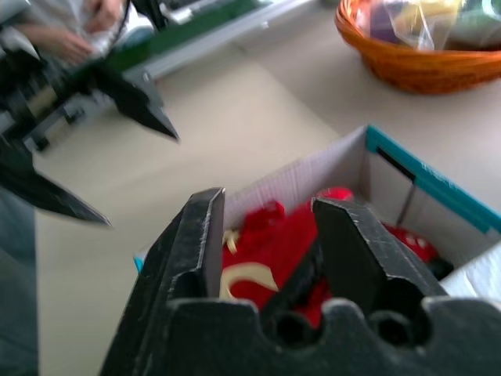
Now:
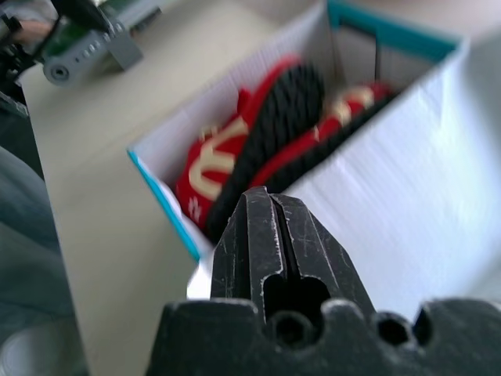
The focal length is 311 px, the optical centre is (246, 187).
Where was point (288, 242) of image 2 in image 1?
on the gripper
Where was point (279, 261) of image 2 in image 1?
on the gripper
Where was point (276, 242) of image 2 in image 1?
on the gripper
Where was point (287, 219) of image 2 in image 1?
on the gripper
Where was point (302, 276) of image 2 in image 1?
on the gripper
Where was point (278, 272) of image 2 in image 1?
on the gripper
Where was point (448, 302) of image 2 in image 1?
on the gripper
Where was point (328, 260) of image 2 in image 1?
on the gripper
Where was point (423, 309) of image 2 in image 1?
on the gripper
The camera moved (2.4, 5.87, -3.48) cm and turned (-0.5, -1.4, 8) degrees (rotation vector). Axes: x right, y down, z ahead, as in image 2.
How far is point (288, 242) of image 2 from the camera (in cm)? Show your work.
Match in image 1: it moves with the camera, so can't triangulate
Estimated depth: about 7.0 cm
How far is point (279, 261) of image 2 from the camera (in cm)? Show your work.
Match in image 1: it moves with the camera, so can't triangulate
Estimated depth: about 6.2 cm
